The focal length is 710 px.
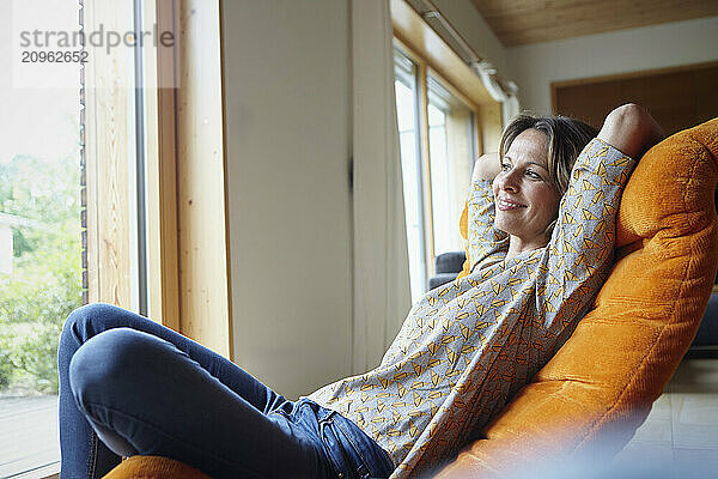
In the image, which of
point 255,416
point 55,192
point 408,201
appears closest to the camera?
point 255,416

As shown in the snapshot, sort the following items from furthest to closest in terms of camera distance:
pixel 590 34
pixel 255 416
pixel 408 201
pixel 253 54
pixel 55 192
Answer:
pixel 590 34 > pixel 408 201 > pixel 253 54 > pixel 55 192 > pixel 255 416

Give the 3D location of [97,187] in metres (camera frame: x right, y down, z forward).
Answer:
(-0.80, -0.16, 2.16)

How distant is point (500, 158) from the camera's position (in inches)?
66.6

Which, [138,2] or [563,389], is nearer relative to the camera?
[563,389]

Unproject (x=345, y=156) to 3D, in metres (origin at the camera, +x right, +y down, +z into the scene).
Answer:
(-0.06, -0.38, 3.25)

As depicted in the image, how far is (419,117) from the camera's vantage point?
5047 millimetres

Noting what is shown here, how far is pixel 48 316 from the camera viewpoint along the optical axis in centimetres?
195

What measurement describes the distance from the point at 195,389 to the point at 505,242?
3.02 feet

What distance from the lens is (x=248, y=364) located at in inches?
96.7

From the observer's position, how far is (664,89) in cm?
624

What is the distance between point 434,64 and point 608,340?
4393mm

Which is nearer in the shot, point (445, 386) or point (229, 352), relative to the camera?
point (445, 386)

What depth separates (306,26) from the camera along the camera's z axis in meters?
2.95

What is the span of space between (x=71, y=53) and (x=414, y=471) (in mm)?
1620

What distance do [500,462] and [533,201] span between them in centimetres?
59

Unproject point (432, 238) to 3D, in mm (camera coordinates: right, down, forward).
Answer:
(541, -4, 5223)

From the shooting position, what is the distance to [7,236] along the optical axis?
6.07 feet

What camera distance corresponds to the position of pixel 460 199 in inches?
250

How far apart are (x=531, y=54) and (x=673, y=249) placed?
5829 mm

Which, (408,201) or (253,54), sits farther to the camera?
(408,201)

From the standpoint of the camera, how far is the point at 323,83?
3.08 meters

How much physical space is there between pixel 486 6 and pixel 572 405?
16.4 feet
